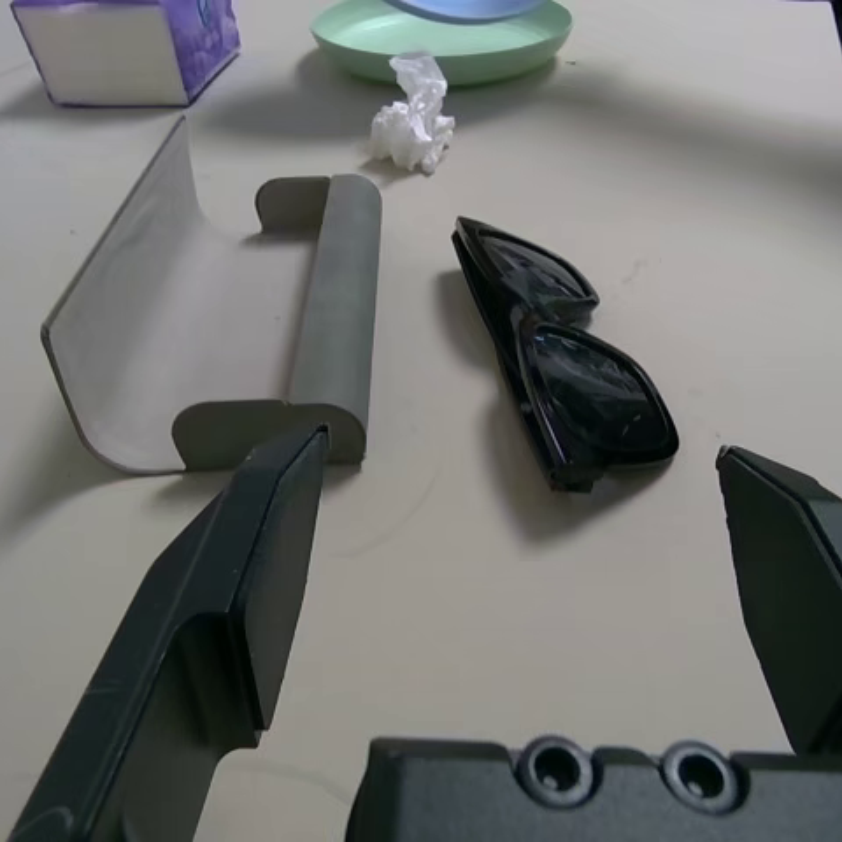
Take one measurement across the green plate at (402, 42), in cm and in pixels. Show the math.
Actual size ~ 16.8 cm
Endpoints: (316, 41), (562, 44)
Size in pixels = sqrt((562 - 316)**2 + (44 - 41)**2) = 246 px
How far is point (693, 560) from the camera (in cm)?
19.8
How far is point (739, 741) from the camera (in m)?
0.164
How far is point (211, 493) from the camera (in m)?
0.215
